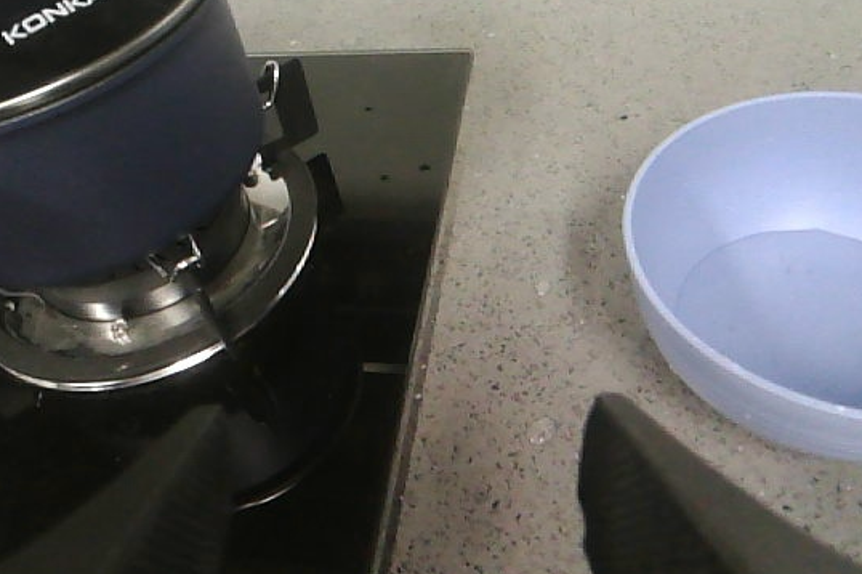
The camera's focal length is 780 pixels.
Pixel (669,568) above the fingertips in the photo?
No.
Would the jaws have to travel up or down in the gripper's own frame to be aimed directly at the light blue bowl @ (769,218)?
To aim directly at the light blue bowl @ (769,218), the end effector must shift, in its own frame, down.
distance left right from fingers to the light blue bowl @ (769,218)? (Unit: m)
Roughly 0.159 m right for the light blue bowl @ (769,218).
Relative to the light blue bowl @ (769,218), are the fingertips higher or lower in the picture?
The fingertips are lower in the picture.
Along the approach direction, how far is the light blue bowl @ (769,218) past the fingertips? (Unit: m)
Approximately 0.226 m.
